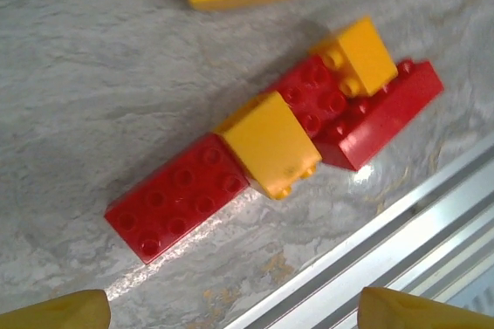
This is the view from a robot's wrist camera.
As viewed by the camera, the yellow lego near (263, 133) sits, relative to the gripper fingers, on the right.
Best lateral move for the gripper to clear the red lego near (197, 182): right.
